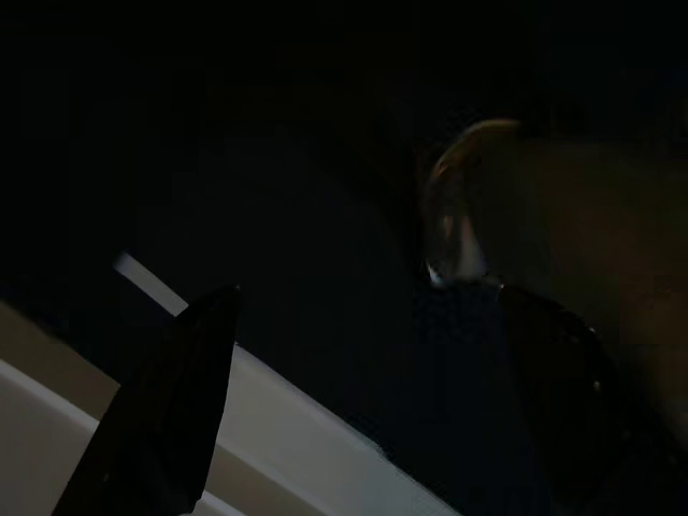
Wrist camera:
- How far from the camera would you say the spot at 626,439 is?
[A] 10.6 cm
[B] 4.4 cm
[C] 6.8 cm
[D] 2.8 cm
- C
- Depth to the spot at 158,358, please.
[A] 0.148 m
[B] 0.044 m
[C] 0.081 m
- C
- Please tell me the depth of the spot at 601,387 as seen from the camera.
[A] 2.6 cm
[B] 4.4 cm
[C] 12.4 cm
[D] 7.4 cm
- D
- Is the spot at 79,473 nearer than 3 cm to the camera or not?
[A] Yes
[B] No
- B
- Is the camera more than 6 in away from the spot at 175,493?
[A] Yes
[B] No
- B
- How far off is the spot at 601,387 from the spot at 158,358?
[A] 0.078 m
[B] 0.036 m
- A
